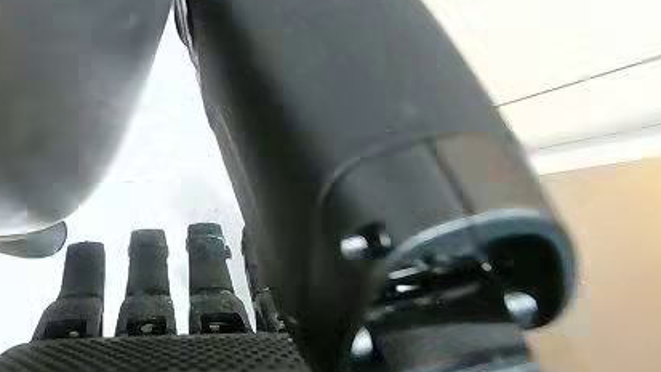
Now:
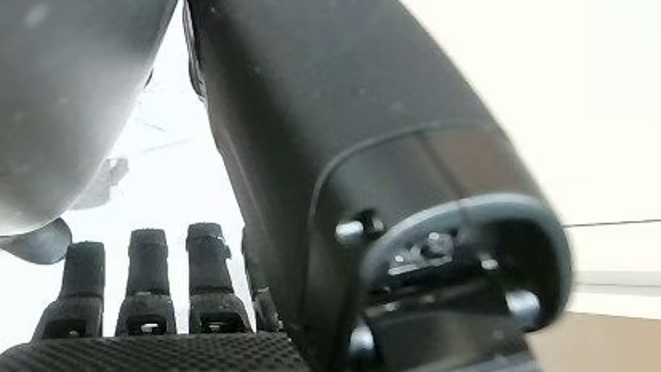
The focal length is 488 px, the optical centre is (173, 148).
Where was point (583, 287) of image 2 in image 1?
[560, 152]
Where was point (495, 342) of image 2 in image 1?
on the gripper
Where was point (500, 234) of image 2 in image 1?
on the gripper
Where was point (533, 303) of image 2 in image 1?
on the gripper
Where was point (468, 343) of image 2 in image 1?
on the gripper
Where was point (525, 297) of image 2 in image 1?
on the gripper
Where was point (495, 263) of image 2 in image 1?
on the gripper
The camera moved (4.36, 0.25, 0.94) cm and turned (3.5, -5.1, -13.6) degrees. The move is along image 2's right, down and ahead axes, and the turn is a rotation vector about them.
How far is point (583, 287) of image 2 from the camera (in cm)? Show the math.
Same point in image 1: (560, 152)
Lens distortion: small
With the camera's turn undone = (560, 152) rotated by (-3.5, 5.1, 13.6) degrees = (623, 288)
Shift in x = 623 − 583 = 40 px
Pixels from centre = 623 − 173 = 450 px
Depth = (focal length × move right − pixels from centre × move ahead) / shift = (488 × 4.36 − 450 × 0.94) / 40 = (2127.68 − 423) / 40 = 1704.68 / 40 = 42.6 cm
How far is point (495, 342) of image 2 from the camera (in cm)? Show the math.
Same point in image 1: it moves with the camera, so can't triangulate
Depth ≈ 4.6 cm
